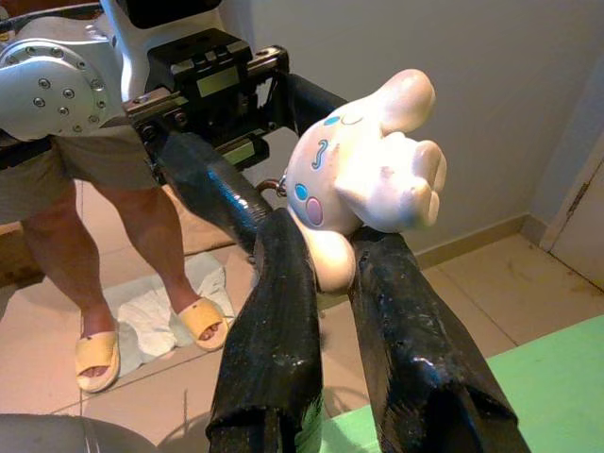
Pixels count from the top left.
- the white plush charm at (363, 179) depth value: 85 millimeters
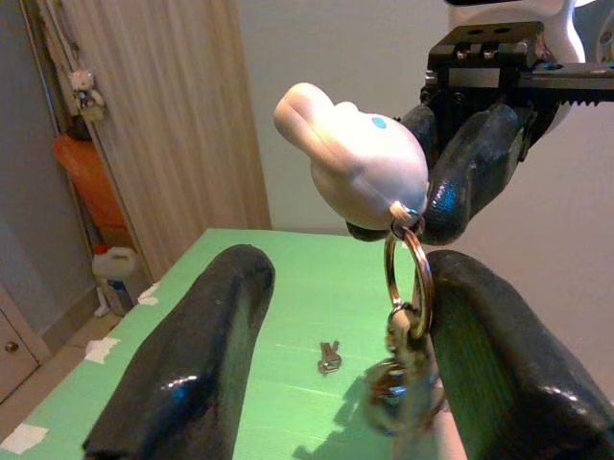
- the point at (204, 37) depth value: 806 millimeters
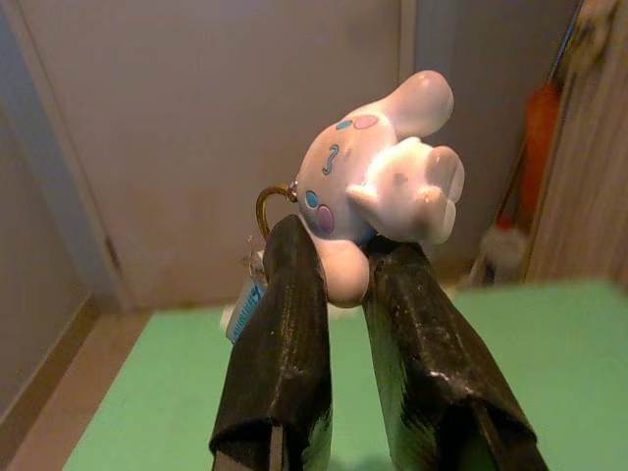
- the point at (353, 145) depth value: 91 millimeters
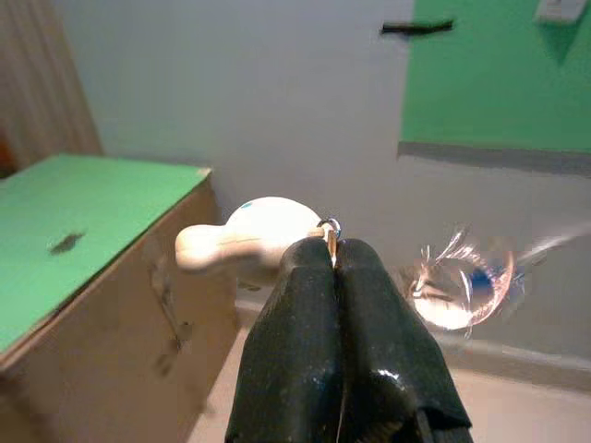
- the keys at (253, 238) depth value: 108 millimeters
